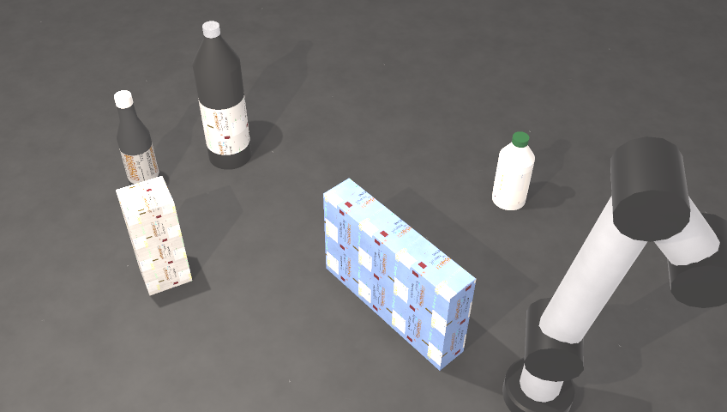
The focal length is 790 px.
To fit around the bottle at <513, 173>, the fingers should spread 0.06 metres.
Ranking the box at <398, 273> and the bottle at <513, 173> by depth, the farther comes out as the bottle.
